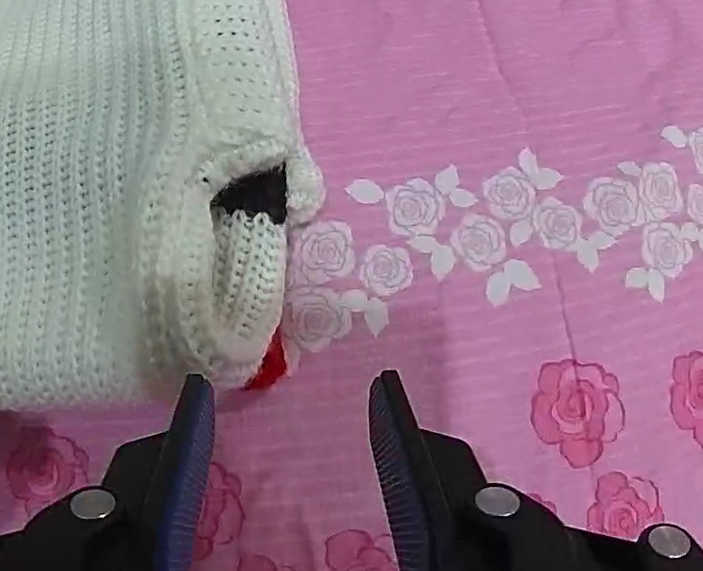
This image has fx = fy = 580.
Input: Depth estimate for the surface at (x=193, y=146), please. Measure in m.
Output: 0.160 m
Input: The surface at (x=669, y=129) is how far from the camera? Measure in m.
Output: 0.246 m
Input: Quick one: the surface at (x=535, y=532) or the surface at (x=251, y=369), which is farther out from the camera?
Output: The surface at (x=251, y=369)
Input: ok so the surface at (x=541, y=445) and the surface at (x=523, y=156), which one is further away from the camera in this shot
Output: The surface at (x=523, y=156)
